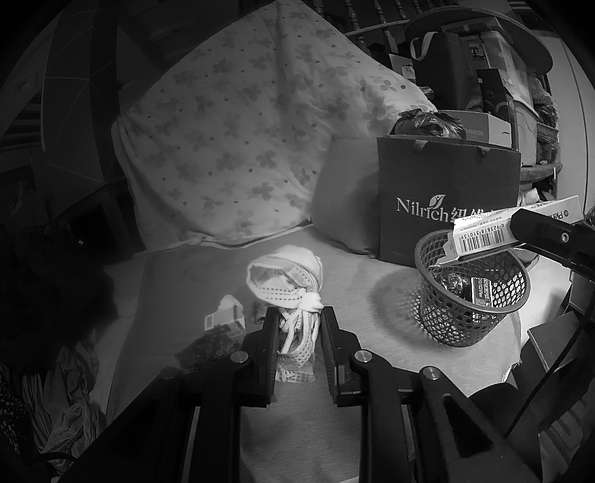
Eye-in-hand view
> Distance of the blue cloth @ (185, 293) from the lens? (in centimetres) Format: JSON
{"result_cm": 65.0}
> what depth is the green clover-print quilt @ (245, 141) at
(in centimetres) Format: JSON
{"result_cm": 101.1}
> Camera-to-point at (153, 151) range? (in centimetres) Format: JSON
{"result_cm": 88.7}
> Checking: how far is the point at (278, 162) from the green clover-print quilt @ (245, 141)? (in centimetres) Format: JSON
{"result_cm": 20.2}
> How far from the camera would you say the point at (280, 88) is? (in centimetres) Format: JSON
{"result_cm": 91.7}
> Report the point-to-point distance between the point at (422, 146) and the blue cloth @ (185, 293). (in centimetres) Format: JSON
{"result_cm": 73.7}
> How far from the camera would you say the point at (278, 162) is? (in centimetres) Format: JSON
{"result_cm": 106.8}
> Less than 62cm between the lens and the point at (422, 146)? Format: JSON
{"result": true}
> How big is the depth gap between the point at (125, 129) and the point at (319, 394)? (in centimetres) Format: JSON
{"result_cm": 48.3}
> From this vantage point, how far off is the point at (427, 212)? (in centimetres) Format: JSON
{"result_cm": 43.7}
